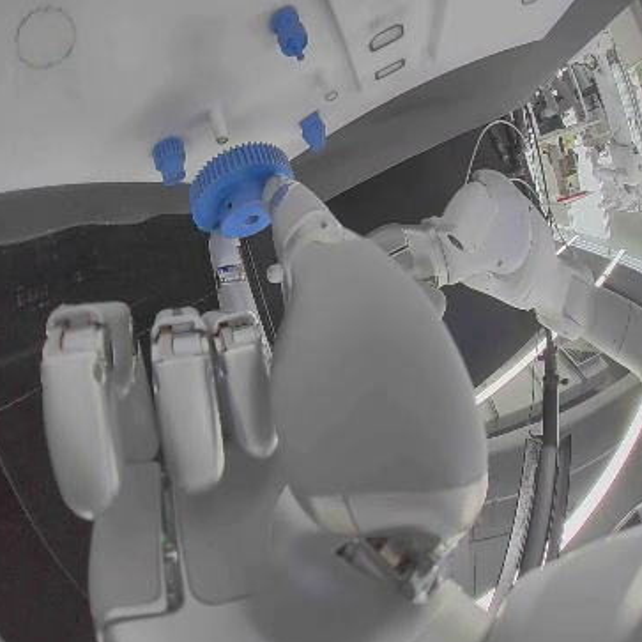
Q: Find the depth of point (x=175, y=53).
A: 6.4 centimeters
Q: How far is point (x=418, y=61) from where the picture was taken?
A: 13.8 centimeters
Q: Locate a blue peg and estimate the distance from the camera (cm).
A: (x=168, y=158), 11.5 centimeters
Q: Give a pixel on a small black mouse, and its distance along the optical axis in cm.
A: I can't answer that: there isn't a small black mouse in the photo.
